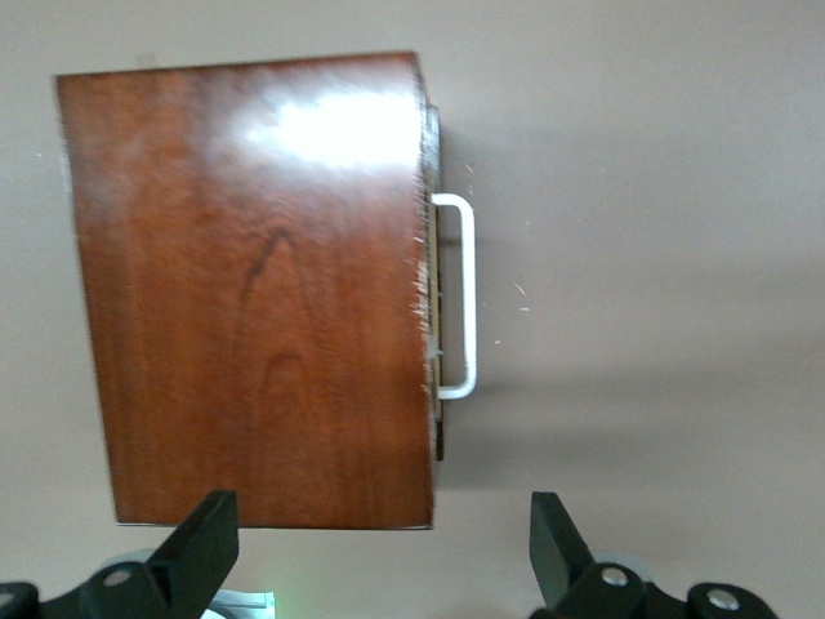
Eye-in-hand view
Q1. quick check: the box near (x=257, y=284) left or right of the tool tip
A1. left

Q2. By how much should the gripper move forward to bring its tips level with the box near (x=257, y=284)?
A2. 20.1 cm

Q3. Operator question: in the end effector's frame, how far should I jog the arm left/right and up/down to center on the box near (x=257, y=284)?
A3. left 10.5 cm, up 6.7 cm

